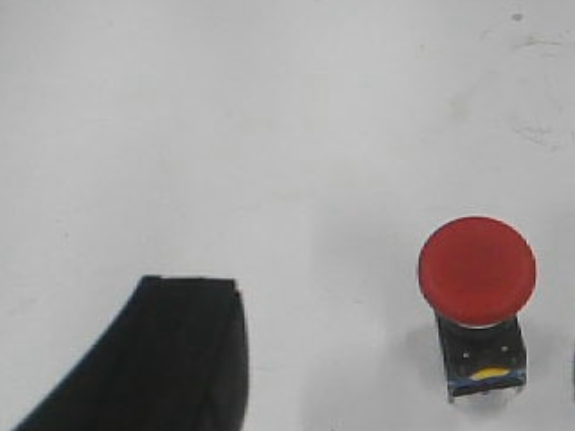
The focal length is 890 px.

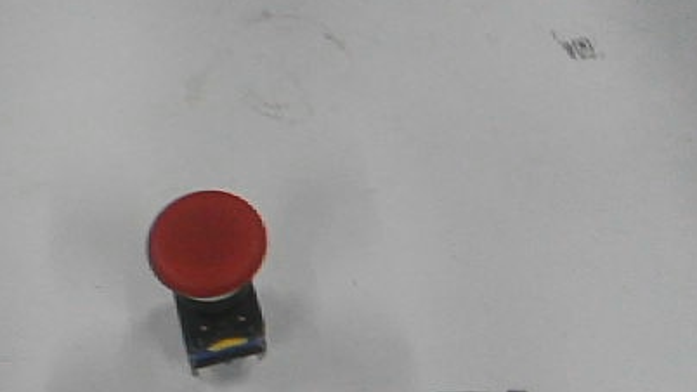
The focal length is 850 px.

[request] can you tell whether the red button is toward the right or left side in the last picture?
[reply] left
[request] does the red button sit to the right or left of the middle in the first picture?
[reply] right
